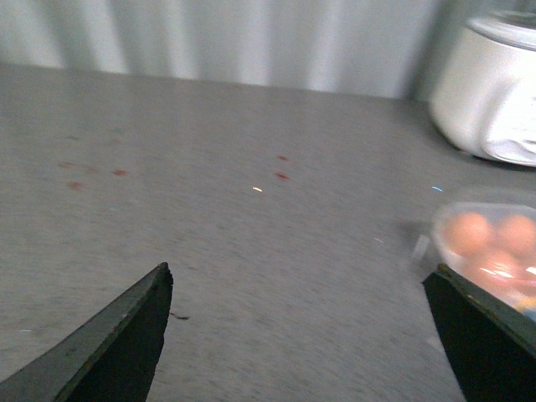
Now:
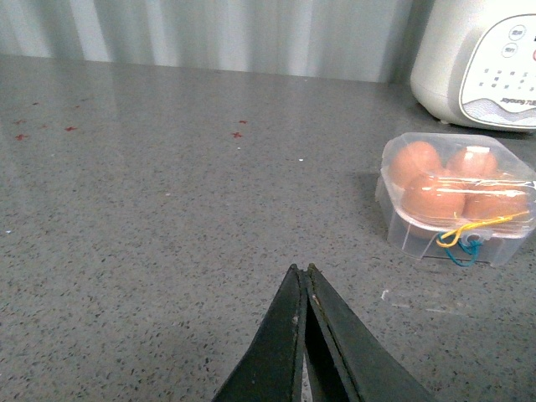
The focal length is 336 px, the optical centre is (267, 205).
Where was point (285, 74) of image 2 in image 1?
[303, 87]
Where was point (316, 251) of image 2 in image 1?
[390, 318]
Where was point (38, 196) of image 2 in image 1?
[123, 264]
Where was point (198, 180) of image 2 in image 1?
[264, 237]
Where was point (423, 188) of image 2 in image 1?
[485, 271]
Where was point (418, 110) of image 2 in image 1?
[437, 135]
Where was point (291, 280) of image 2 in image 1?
on the gripper
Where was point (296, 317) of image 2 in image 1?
on the gripper
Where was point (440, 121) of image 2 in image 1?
[461, 151]
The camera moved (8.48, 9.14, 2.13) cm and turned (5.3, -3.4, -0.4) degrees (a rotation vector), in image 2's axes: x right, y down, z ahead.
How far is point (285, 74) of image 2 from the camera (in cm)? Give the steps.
In image 1: (303, 87)
Lens distortion: small
Corrected for the turn = (303, 87) rotated by (-5.3, 3.4, 0.4) degrees = (323, 120)
Parallax in y = 120 - 74 = 46 px
Pixels from centre = 120 - 205 = -85 px
Depth = (focal length × move down - pixels from centre × move ahead) / parallax = (336 × 9.14 - (-85) × 2.13) / 46 = (3071.04 - (-181.05)) / 46 = 3252.09 / 46 = 70.7 cm
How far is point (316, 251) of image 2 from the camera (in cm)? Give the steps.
In image 1: (390, 318)
Lens distortion: small
Corrected for the turn = (390, 318) rotated by (-5.3, 3.4, 0.4) degrees = (417, 358)
Parallax in y = 358 - 251 = 107 px
Pixels from centre = 358 - 205 = 153 px
Depth = (focal length × move down - pixels from centre × move ahead) / parallax = (336 × 9.14 - 153 × 2.13) / 107 = (3071.04 - 325.89) / 107 = 2745.15 / 107 = 25.7 cm
